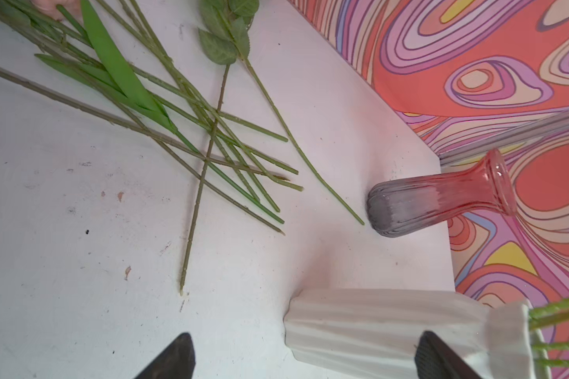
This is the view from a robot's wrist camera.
Prompt: Suppose the picture is rotated 270 degrees clockwise. Is the vase then in the top or bottom half?
Response: top

Prompt: Would a gripper entering from the right border of the photo reach the vase sooner than one entering from the left border?
Response: yes

